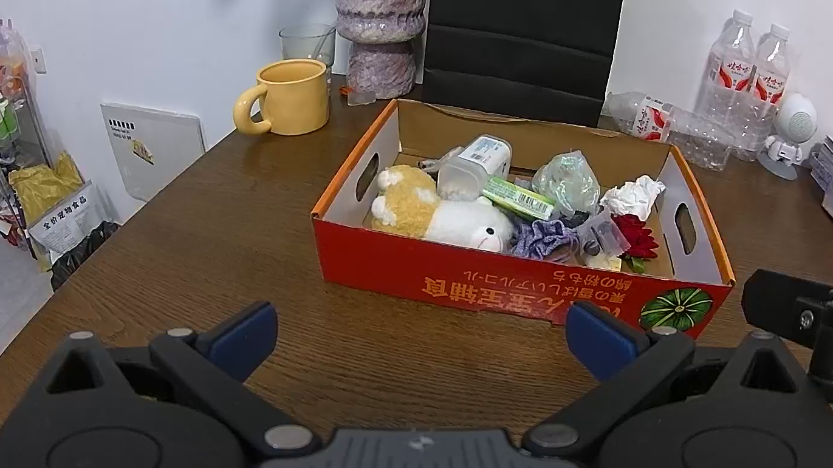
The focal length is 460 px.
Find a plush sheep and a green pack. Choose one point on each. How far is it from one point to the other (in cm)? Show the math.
Plush sheep: pixel (463, 221), depth ≈ 37.0 cm
Green pack: pixel (517, 200), depth ≈ 38.0 cm
Offset across the image ≈ 5.1 cm
Depth offset = 38.0 - 37.0 = 1.0 cm
Distance = √(offset across the image² + depth offset²) = √(5.1² + 1.0²) = 5.2 cm
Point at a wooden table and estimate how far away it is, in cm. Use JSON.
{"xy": [232, 212], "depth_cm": 44.7}
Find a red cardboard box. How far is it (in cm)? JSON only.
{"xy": [487, 288], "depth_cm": 32.9}
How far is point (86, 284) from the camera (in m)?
0.342
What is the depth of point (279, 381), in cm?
29.1
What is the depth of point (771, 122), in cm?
56.3
